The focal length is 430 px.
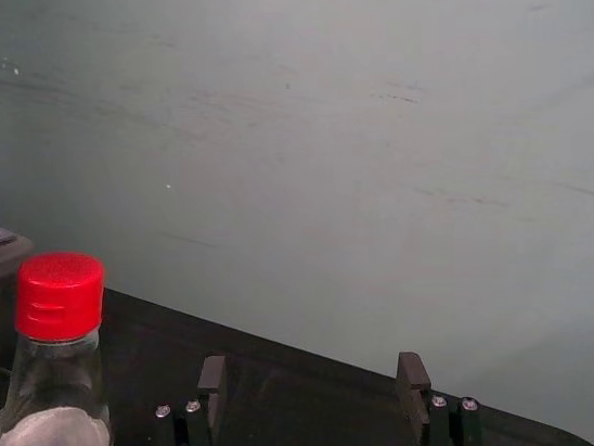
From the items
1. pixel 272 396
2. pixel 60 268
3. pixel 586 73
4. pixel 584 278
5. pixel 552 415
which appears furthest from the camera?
pixel 552 415

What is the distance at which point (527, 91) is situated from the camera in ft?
1.983

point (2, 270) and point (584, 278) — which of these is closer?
point (2, 270)

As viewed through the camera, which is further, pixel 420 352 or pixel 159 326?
pixel 420 352

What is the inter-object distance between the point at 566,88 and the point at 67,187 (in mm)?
839

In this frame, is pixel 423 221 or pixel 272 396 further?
pixel 423 221

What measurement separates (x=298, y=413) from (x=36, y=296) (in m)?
0.265

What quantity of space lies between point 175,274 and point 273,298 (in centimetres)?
19.3

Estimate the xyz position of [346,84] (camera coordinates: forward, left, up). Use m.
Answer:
(0.648, -0.075, 0.212)

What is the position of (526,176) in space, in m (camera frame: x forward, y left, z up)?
(0.638, -0.338, 0.069)

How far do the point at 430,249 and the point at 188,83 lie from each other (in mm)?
480

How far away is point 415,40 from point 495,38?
4.23 inches

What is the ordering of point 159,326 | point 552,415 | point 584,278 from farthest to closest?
point 552,415, point 584,278, point 159,326

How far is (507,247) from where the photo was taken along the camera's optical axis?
0.673 metres

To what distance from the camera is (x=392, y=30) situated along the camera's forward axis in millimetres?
614

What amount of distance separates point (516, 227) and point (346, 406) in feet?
1.429

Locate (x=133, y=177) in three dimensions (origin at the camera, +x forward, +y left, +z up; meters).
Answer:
(0.758, 0.295, 0.082)

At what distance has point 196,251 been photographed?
776 millimetres

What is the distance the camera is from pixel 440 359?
2.447 ft

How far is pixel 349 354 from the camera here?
30.60 inches

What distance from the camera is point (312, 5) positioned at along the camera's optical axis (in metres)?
0.624

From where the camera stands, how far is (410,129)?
650 millimetres

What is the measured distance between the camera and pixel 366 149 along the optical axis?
2.199 ft
